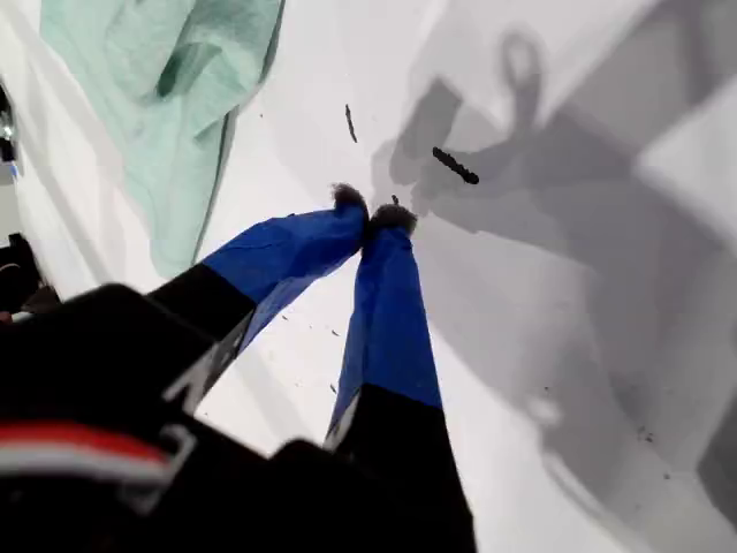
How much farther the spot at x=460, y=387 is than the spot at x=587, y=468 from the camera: 1.1 inches.
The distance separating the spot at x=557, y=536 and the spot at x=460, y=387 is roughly 2.2 inches.
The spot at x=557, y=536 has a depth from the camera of 7.3 inches.
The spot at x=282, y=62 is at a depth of 8.2 inches.
